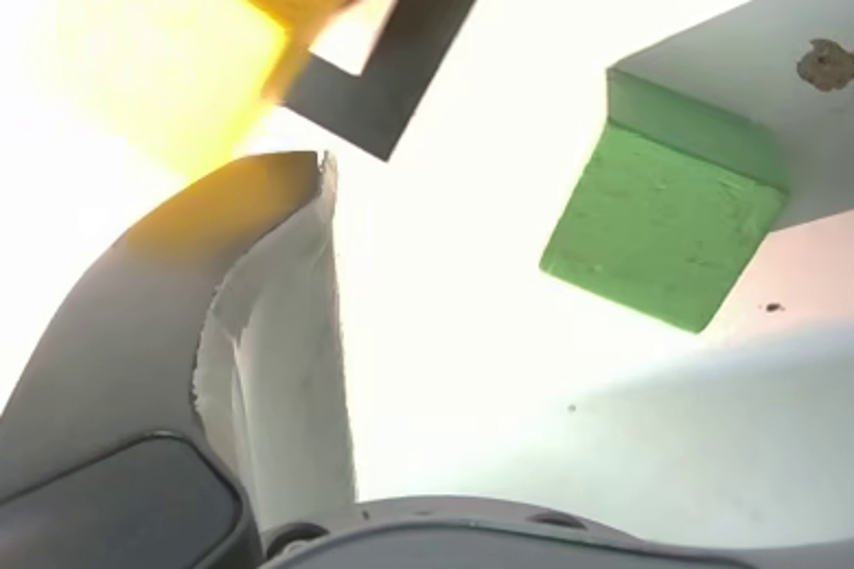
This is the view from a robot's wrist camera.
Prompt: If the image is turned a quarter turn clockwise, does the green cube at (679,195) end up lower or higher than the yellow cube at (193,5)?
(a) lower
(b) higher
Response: a

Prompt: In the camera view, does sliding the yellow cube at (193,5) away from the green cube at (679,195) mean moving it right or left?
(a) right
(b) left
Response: b

